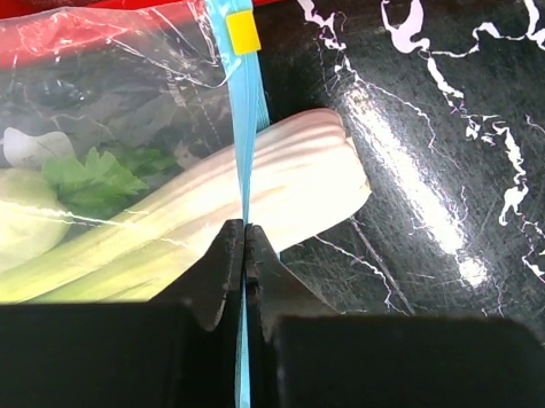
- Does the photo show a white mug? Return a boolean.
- False
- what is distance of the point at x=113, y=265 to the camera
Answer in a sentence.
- The camera's distance to the point at x=113, y=265 comes out to 246 millimetres.
